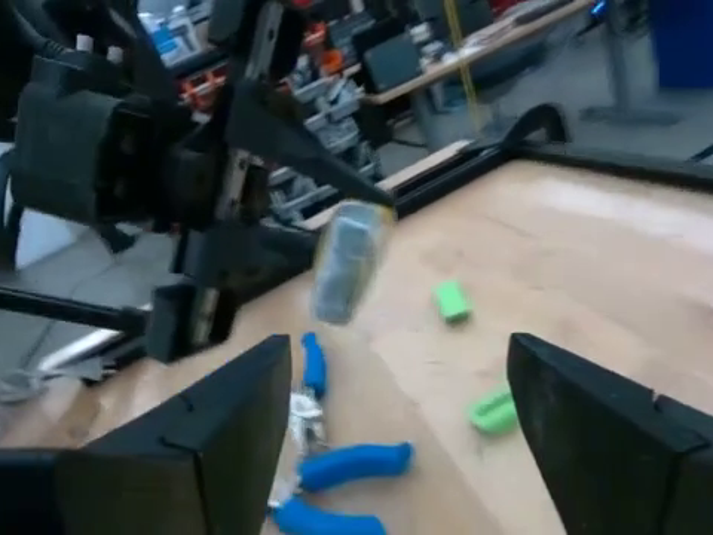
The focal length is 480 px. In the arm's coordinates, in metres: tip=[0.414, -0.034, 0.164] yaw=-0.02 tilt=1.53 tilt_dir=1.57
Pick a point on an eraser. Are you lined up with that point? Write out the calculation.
Eraser: pixel (450, 299)
Where the gripper would land if lowered vertically: below the image
Gap right in the image: about 0.013 m
Gap up in the image: about 0.267 m
Image right, in the arm's axes = (cos(yaw), sin(yaw)) = (cos(-0.02), sin(-0.02)) = (1.000, -0.020)
Image up, in the arm's axes = (-sin(yaw), cos(yaw)) = (0.020, 1.000)
Move = gap right * image right + gap up * image up = 0.013 * (1.000, -0.020) + 0.267 * (0.020, 1.000) = (0.018, 0.267) m
Target = tip + move = (0.414, -0.034) + (0.018, 0.267) = (0.432, 0.233) m
Distance to move = sqrt(0.018^2 + 0.267^2) = 0.268 m
Lined up (within 0.02 m)? 0.268 >= 0.02, so no
